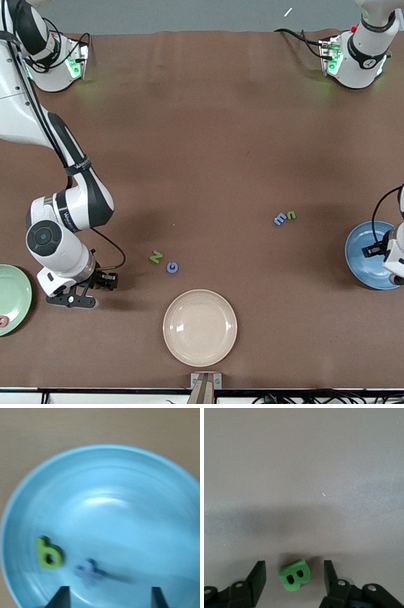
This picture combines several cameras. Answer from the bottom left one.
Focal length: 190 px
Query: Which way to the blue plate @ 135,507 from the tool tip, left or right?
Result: right
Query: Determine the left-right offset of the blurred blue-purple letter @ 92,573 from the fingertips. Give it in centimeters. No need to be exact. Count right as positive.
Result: -2
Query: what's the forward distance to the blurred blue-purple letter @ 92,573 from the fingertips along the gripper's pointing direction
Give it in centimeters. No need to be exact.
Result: 3
